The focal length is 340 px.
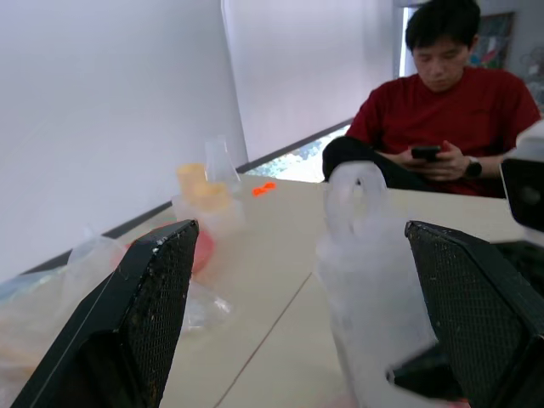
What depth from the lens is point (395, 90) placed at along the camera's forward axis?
3.738 ft

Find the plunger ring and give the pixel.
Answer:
[357, 192]

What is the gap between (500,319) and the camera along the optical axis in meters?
0.063

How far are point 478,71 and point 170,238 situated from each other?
123.4 centimetres

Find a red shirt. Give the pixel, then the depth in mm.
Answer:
(450,102), 1036 mm

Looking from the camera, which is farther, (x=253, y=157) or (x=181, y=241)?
(x=253, y=157)

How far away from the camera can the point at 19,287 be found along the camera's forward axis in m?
0.389

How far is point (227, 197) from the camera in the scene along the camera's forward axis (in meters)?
0.564

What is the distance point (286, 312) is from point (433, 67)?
938 mm

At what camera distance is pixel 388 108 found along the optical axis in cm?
114.4

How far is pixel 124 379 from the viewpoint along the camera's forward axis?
0.062 m

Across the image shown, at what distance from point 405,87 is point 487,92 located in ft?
0.800

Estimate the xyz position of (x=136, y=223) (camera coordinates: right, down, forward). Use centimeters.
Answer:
(-31.9, 4.2, 79.1)

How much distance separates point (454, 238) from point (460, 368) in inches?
1.17

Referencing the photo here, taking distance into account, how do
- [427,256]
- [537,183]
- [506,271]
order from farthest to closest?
[537,183] > [427,256] > [506,271]

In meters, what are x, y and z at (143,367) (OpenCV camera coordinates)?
(-0.025, 0.031, 0.064)

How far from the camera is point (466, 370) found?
7.3cm

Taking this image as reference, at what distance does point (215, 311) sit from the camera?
41.2 centimetres

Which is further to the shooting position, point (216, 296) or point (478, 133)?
point (478, 133)
